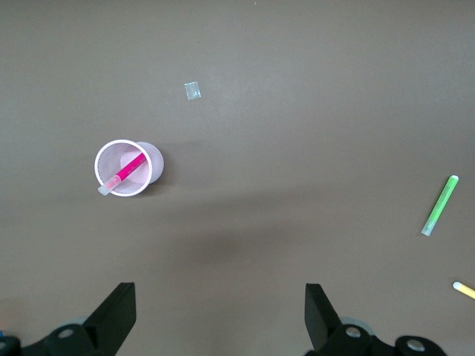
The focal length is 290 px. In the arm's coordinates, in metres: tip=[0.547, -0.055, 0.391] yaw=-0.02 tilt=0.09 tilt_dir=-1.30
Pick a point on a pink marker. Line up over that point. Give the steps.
Pink marker: pixel (105, 189)
Going straight down, the gripper lands at: (229, 178)
Gap right in the picture: about -0.194 m
Gap up in the picture: about 0.003 m
Picture right, in the arm's axes = (cos(yaw), sin(yaw)) = (cos(-0.02), sin(-0.02)) = (1.000, -0.020)
Picture up, in the arm's axes = (-sin(yaw), cos(yaw)) = (0.020, 1.000)
Move = gap right * picture right + gap up * picture up = -0.194 * (1.000, -0.020) + 0.003 * (0.020, 1.000) = (-0.194, 0.007) m
New position = tip + move = (0.547, -0.055) + (-0.194, 0.007) = (0.353, -0.048) m
Length of the move = sqrt((-0.194)^2 + 0.007^2) = 0.194 m
Lined up before moving (within 0.02 m)? 0.194 >= 0.02, so no
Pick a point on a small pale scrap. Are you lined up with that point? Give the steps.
Small pale scrap: pixel (191, 88)
Going straight down, the gripper lands at: (229, 178)
Gap right in the picture: about -0.065 m
Gap up in the picture: about 0.168 m
Picture right, in the arm's axes = (cos(yaw), sin(yaw)) = (cos(-0.02), sin(-0.02)) = (1.000, -0.020)
Picture up, in the arm's axes = (-sin(yaw), cos(yaw)) = (0.020, 1.000)
Move = gap right * picture right + gap up * picture up = -0.065 * (1.000, -0.020) + 0.168 * (0.020, 1.000) = (-0.062, 0.169) m
New position = tip + move = (0.547, -0.055) + (-0.062, 0.169) = (0.485, 0.114) m
Length of the move = sqrt((-0.062)^2 + 0.169^2) = 0.180 m
Lined up (within 0.02 m)? 0.180 >= 0.02, so no
